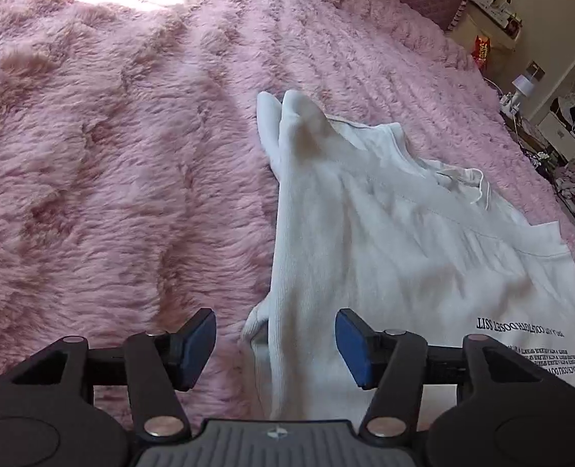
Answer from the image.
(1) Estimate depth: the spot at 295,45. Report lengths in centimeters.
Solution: 54.3 cm
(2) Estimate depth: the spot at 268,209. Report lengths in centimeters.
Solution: 24.0 cm
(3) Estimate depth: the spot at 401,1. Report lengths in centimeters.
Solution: 160.1 cm
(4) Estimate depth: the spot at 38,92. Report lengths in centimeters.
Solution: 20.8 cm
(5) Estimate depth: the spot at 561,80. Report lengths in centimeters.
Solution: 213.5 cm
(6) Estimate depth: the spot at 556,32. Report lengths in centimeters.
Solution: 187.5 cm
